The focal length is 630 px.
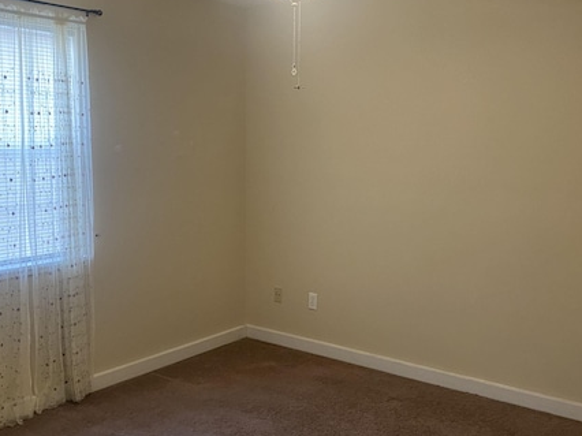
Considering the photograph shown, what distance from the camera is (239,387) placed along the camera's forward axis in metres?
3.85

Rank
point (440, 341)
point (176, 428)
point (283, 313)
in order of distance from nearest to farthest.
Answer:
point (176, 428), point (440, 341), point (283, 313)

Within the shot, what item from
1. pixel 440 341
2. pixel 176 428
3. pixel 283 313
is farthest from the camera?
pixel 283 313

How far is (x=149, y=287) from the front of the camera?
13.3ft

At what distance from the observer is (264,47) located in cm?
453

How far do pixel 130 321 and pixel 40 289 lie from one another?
2.37ft

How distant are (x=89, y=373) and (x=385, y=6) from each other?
2837 millimetres

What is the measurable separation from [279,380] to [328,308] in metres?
0.67

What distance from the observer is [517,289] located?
3.61 meters

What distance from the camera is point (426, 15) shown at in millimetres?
3778

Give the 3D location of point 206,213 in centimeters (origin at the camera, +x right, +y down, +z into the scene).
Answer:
(-59, -3, 444)

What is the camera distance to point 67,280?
11.4 ft

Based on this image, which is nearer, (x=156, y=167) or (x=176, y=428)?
(x=176, y=428)

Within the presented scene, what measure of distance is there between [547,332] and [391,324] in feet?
3.15

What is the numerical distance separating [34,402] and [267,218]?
6.63 ft

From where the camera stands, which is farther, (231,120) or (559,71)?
(231,120)

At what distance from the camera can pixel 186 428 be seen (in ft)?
10.8

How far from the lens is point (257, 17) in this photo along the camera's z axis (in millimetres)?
4537

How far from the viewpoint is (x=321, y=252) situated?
439 centimetres

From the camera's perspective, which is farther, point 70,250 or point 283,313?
point 283,313

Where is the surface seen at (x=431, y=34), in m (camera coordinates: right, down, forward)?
(0.83, -1.08, 3.78)

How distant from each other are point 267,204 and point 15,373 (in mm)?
2075

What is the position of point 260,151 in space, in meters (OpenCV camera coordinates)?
(-0.23, -0.49, 4.62)
